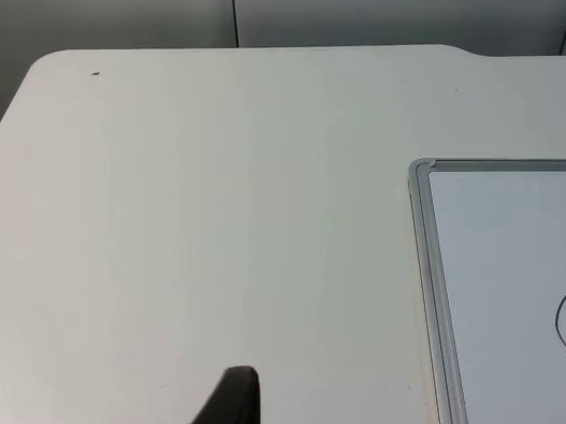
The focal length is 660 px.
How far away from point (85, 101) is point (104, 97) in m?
0.020

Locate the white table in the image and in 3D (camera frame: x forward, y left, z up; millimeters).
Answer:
(180,223), at (563, 87, -10)

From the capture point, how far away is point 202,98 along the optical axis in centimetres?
70.7

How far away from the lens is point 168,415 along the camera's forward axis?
1.420 feet

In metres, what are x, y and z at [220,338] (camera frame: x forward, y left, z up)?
(0.476, 0.045, -0.092)

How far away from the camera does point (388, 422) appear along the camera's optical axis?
42.3cm

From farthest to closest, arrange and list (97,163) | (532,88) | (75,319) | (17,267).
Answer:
(532,88) → (97,163) → (17,267) → (75,319)

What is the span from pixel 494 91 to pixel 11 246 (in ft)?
1.624

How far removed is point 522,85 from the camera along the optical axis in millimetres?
704

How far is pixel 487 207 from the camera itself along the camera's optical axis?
559 millimetres

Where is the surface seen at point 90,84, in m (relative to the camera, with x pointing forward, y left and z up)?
(0.734, 0.212, 0.141)

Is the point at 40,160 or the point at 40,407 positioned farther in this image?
the point at 40,160

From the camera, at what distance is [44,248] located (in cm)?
54.7

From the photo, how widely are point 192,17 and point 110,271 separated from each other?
1.333 feet

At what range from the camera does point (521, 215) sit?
1.808 feet

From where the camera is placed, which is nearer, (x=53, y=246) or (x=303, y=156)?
(x=53, y=246)

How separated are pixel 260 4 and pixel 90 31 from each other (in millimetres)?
218

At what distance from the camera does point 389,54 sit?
2.499 feet
